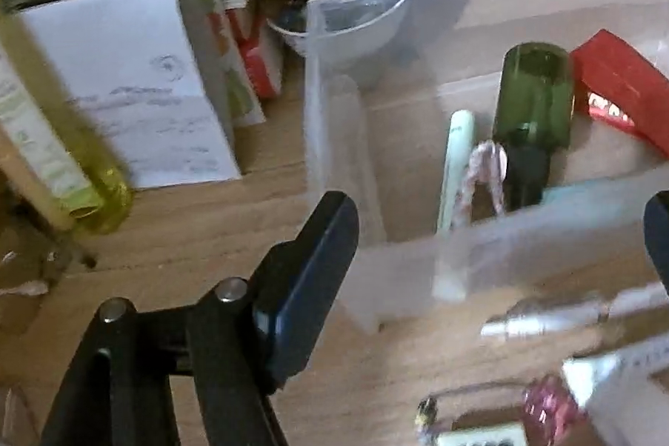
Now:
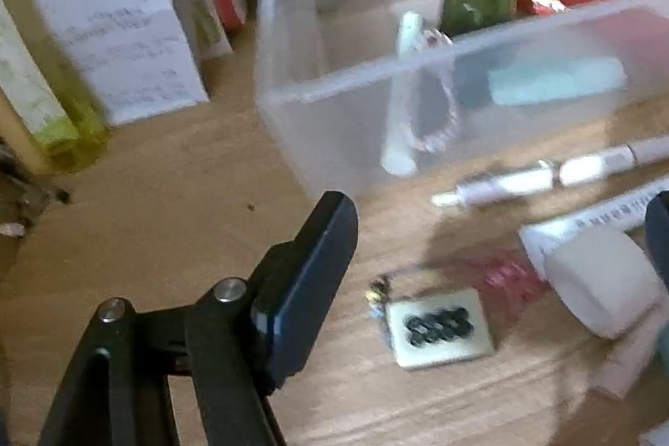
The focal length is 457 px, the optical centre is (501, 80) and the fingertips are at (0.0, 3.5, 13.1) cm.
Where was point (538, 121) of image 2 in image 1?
[588, 250]
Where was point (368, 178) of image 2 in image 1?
[416, 300]
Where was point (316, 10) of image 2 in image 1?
[359, 91]
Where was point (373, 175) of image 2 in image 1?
[422, 298]
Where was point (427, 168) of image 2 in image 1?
[476, 293]
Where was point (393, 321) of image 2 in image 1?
out of view
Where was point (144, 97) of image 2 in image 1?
[172, 166]
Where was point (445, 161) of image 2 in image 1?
[493, 286]
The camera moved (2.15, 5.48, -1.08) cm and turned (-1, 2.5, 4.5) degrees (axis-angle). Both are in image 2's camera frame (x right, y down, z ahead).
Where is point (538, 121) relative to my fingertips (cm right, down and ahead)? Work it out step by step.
Match in image 1: (588, 250)
Lens distortion: too large to triangulate
Depth by eye ~ 21.4 cm
Right of the camera = (x - centre x) * depth / focal length = (538 - 501) * 21.4 / 457 = 1.7 cm
Down from the camera = (y - centre y) * depth / focal length = (121 - 80) * 21.4 / 457 = 1.9 cm
From the fingertips = (right, down, depth) - fingertips = (1.7, 1.9, 21.4) - (0.0, 3.5, 13.1) = (1.7, -1.6, 8.3) cm
Between the fingers? no
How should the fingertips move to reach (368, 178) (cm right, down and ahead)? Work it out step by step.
Match in image 1: (416, 300)
Lens distortion: too large to triangulate
Depth by eye ~ 18.9 cm
Right of the camera ~ -5.8 cm
Down from the camera ~ 4.3 cm
From the fingertips = (right, down, depth) - fingertips = (-5.8, 4.3, 18.9) - (0.0, 3.5, 13.1) = (-5.8, 0.8, 5.8) cm
Between the fingers? no
